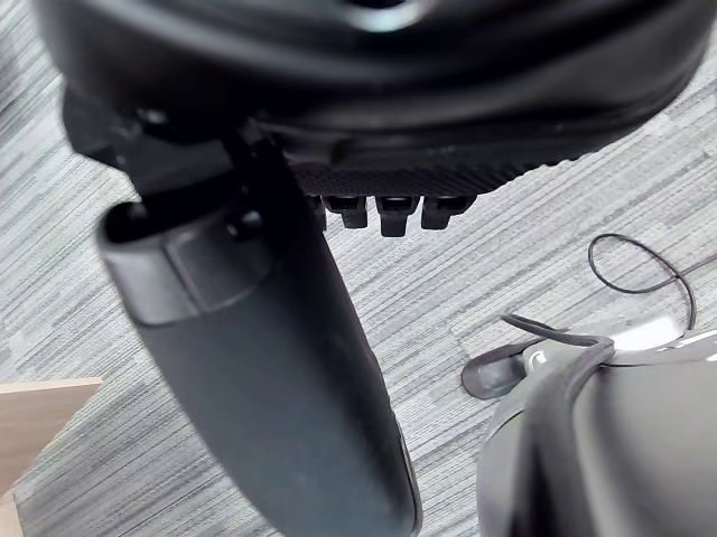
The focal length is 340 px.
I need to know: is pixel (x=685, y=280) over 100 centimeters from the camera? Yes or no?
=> No
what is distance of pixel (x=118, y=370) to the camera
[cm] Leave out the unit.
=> 75.9
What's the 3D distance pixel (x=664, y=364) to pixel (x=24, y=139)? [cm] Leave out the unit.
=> 142.1
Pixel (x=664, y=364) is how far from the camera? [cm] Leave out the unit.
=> 11.7
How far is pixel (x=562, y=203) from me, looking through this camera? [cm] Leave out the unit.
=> 56.0
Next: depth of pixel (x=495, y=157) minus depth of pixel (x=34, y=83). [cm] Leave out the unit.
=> -90.8
